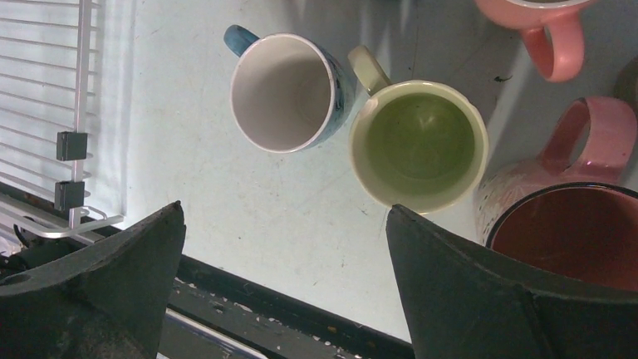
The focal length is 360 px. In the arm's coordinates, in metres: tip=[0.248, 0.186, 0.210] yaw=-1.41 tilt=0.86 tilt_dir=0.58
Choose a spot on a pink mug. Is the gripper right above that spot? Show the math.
Pink mug: pixel (605, 113)
Where the gripper would land: (354, 175)
Offset right in the image ≈ 0.131 m
Offset up in the image ≈ 0.042 m
Image right, in the arm's axes = (cos(yaw), sin(yaw)) = (cos(-1.41), sin(-1.41)) = (0.160, -0.987)
Image up, in the arm's axes = (-sin(yaw), cos(yaw)) = (0.987, 0.160)
Move = offset right × image right + offset up × image up = 0.131 × (0.160, -0.987) + 0.042 × (0.987, 0.160) = (0.062, -0.123) m
Target = tip + move = (0.248, 0.186) + (0.062, -0.123) = (0.310, 0.063) m
Distance to move = √(0.062² + (-0.123)²) = 0.138 m
Lined up (within 0.02 m)? 0.138 ≥ 0.02, so no
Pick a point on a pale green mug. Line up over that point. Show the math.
Pale green mug: pixel (419, 138)
Where the gripper would land: (354, 175)
Offset right in the image ≈ 0.034 m
Offset up in the image ≈ 0.023 m
Image right, in the arm's axes = (cos(yaw), sin(yaw)) = (cos(-1.41), sin(-1.41)) = (0.160, -0.987)
Image up, in the arm's axes = (-sin(yaw), cos(yaw)) = (0.987, 0.160)
Move = offset right × image right + offset up × image up = 0.034 × (0.160, -0.987) + 0.023 × (0.987, 0.160) = (0.028, -0.030) m
Target = tip + move = (0.248, 0.186) + (0.028, -0.030) = (0.276, 0.156) m
Distance to move = √(0.028² + (-0.030)²) = 0.041 m
Lined up before moving (within 0.02 m)? 0.041 ≥ 0.02, so no
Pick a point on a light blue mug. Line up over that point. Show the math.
Light blue mug: pixel (292, 95)
Where the gripper would land: (354, 175)
Offset right in the image ≈ -0.076 m
Offset up in the image ≈ 0.062 m
Image right, in the arm's axes = (cos(yaw), sin(yaw)) = (cos(-1.41), sin(-1.41)) = (0.160, -0.987)
Image up, in the arm's axes = (-sin(yaw), cos(yaw)) = (0.987, 0.160)
Move = offset right × image right + offset up × image up = -0.076 × (0.160, -0.987) + 0.062 × (0.987, 0.160) = (0.049, 0.085) m
Target = tip + move = (0.248, 0.186) + (0.049, 0.085) = (0.297, 0.271) m
Distance to move = √(0.049² + 0.085²) = 0.098 m
Lined up before moving (within 0.02 m)? 0.098 ≥ 0.02, so no
